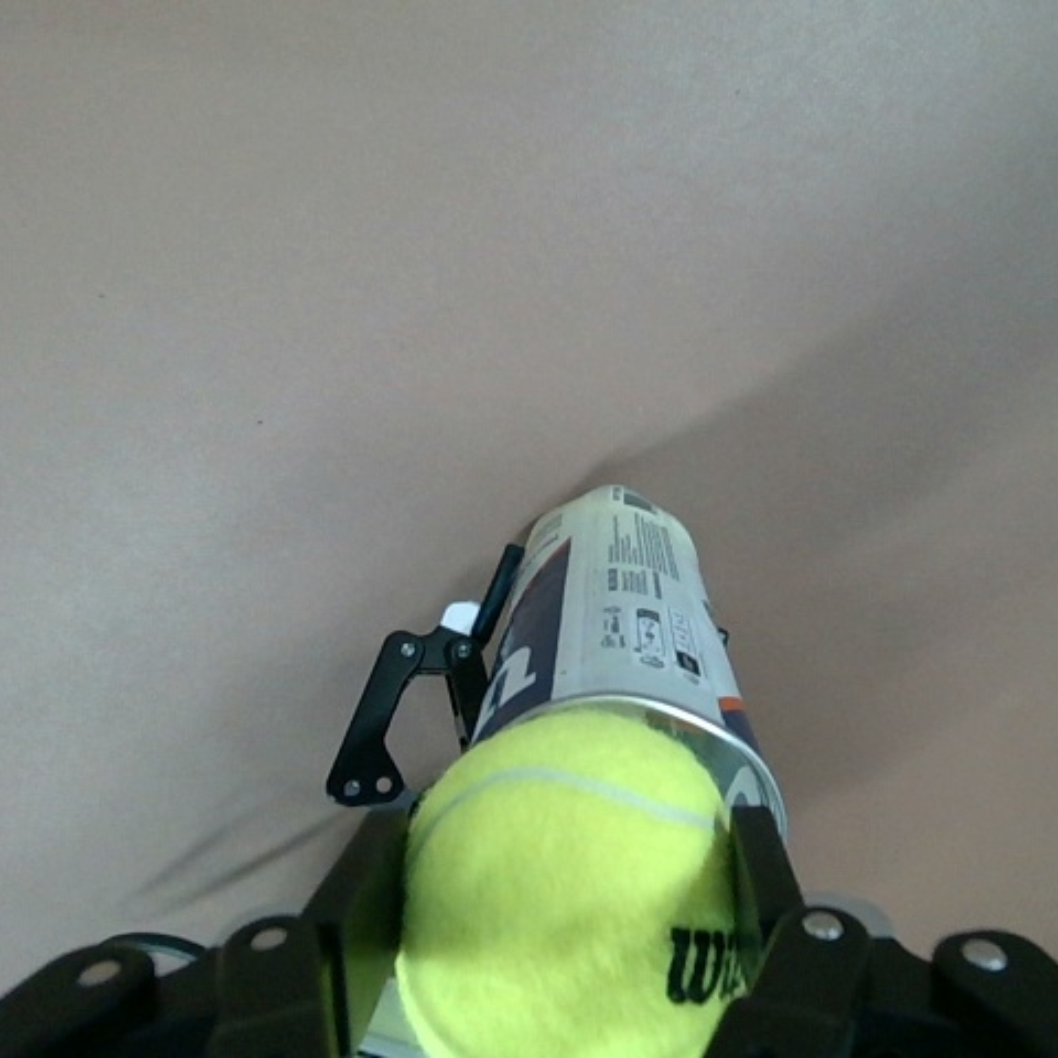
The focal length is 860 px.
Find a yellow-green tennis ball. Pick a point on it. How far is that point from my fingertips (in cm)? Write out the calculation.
Where the fingertips would meet: at (568, 843), depth ≈ 16.4 cm
Yellow-green tennis ball: at (567, 882), depth ≈ 12.8 cm
Forward = object depth - fingertip depth = 12.8 - 16.4 = -3.6 cm
Right of the fingertips ≈ 0.2 cm
Down from the fingertips ≈ -0.7 cm
Total distance = √(forward² + right² + down²) = √((-3.6)² + 0.2² + (-0.7)²) = 3.7 cm
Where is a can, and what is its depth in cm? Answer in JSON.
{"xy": [611, 627], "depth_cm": 21.1}
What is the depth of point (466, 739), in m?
0.281
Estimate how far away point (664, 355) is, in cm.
36.0
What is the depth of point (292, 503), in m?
0.370
